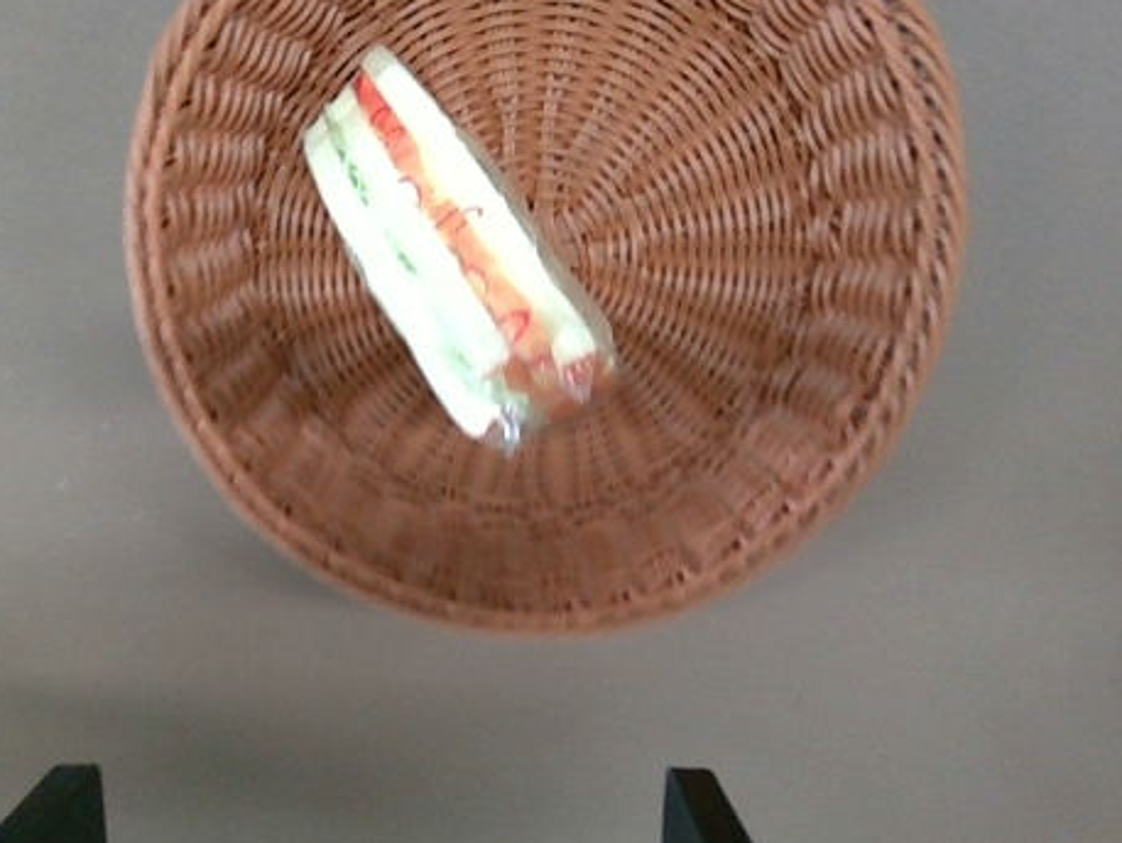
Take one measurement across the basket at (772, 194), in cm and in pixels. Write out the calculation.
True size ≈ 28.9 cm
Edge pixels: (128, 254), (959, 254)
Apparent size = 959 − 128 = 831 px
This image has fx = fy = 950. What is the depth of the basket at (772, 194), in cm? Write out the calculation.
Distance = focal length × true size ÷ apparent size = 950 × 28.9 ÷ 831 = 33.0 cm
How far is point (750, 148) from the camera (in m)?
0.358
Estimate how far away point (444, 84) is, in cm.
35.4
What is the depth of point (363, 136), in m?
0.324
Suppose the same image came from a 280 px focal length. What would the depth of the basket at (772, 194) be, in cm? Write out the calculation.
Distance = focal length × true size ÷ apparent size = 280 × 28.9 ÷ 831 = 9.7 cm
